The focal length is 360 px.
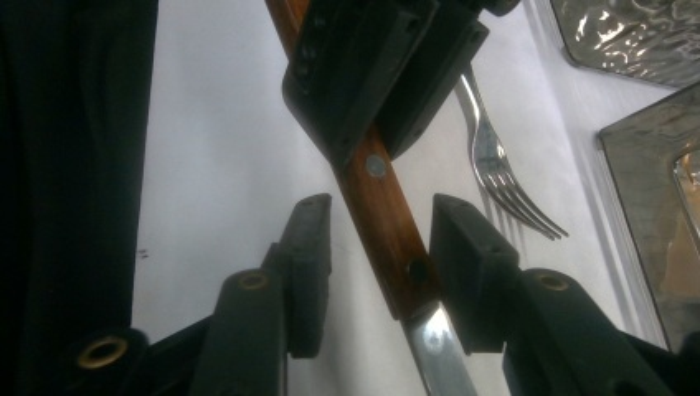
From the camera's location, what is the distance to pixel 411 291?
0.083 meters

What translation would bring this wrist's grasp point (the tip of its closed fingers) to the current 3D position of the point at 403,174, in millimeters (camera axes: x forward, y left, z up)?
(46, -15, 17)

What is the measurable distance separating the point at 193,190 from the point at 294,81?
0.062 metres

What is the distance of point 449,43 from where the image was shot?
78mm

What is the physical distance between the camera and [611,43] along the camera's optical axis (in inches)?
8.71

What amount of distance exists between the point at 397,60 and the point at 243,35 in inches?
4.21

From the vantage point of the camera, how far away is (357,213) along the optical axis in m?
0.087

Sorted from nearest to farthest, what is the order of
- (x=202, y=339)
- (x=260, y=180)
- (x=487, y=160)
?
(x=202, y=339)
(x=260, y=180)
(x=487, y=160)

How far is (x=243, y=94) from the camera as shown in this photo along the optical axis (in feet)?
0.462

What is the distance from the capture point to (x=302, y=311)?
71 mm

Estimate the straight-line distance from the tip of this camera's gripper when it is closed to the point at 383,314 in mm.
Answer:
44

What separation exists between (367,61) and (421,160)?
0.339 ft

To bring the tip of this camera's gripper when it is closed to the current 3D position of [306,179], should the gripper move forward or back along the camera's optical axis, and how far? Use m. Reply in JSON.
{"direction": "forward", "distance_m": 0.028}

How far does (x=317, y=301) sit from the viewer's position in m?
0.072

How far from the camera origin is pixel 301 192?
138 mm

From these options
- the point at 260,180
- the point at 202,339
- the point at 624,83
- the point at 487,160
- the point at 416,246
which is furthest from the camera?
the point at 624,83

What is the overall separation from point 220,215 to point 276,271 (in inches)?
2.46

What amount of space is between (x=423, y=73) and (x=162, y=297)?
99 mm

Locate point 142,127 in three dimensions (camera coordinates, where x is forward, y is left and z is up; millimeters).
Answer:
(122, 71, 24)

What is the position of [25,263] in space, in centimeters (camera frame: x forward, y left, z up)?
(12.7, 11.6, -2.3)

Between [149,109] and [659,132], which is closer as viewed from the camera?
[149,109]

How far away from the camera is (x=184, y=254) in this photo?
4.55 inches

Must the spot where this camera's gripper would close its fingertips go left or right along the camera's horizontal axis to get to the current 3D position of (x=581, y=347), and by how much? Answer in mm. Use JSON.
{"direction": "right", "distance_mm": 23}

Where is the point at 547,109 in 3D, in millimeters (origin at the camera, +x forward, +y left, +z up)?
(214, -118, 53)

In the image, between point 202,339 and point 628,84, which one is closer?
point 202,339

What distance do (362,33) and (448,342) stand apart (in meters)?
0.062

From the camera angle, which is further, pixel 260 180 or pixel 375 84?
pixel 260 180
